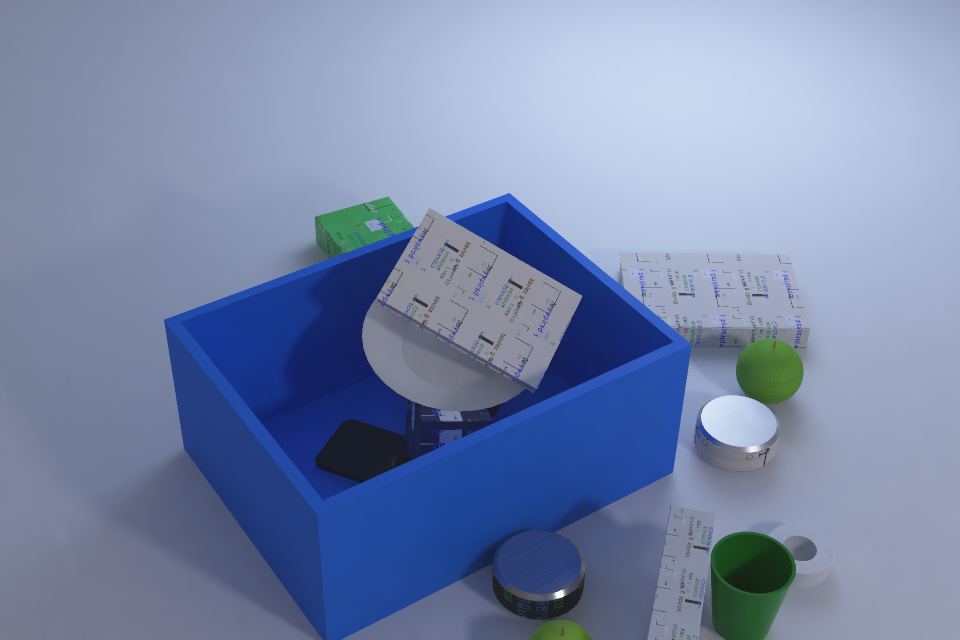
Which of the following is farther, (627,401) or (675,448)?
(675,448)

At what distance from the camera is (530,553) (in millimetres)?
1313

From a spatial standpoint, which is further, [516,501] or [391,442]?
[391,442]

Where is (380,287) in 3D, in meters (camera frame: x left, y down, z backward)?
(0.103, -0.034, -1.480)

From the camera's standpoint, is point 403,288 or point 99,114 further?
point 99,114

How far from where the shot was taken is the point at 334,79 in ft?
6.731

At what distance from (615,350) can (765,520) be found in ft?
0.730

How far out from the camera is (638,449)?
1.387 meters

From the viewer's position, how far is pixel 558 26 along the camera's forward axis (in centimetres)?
219.0

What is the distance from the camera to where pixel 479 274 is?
1389mm

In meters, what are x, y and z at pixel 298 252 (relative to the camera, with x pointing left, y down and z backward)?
(0.220, -0.082, -1.726)

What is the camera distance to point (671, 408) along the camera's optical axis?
4.529 ft

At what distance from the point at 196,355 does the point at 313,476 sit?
19.4 centimetres

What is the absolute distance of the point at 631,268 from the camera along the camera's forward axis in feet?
5.464

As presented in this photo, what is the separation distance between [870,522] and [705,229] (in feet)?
1.647

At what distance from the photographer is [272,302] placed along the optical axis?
4.610 feet

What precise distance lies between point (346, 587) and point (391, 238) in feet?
1.273
